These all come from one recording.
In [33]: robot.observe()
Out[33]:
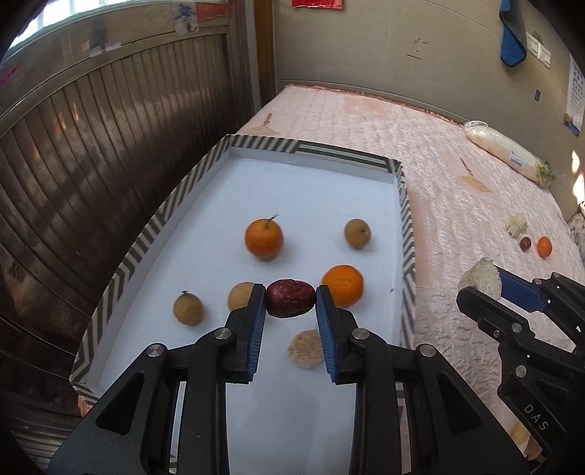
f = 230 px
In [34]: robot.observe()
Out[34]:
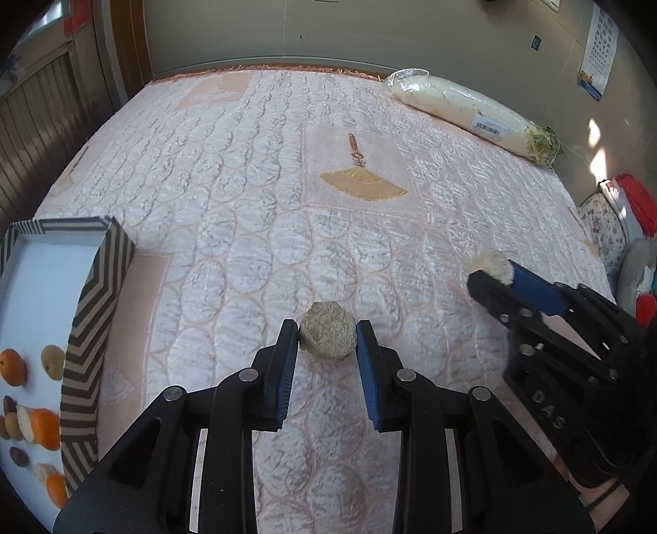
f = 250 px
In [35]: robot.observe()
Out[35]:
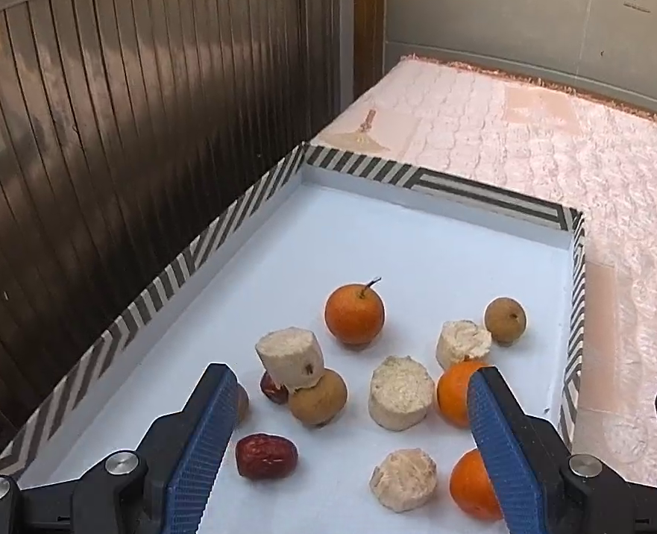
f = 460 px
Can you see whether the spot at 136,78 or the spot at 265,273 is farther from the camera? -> The spot at 136,78.
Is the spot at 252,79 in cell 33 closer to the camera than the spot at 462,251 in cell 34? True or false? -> False.
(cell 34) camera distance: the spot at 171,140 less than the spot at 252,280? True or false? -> False.
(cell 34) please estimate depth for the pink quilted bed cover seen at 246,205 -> 7.2 in.
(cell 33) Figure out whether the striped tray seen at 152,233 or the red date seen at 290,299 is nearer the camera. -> The red date.
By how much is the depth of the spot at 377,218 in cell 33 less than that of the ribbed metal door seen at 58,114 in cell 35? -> 3.5 in.
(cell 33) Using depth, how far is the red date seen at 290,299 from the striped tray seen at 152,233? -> 5.8 in.
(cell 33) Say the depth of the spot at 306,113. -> 15.8 in.
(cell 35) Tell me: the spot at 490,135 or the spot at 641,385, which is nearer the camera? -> The spot at 641,385.
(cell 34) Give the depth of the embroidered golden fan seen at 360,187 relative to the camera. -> 8.1 in.
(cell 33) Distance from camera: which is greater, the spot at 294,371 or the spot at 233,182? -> The spot at 233,182.
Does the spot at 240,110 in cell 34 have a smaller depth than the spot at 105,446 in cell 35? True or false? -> False.
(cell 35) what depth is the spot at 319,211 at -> 13.6 in.
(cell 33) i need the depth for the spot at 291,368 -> 5.5 in.
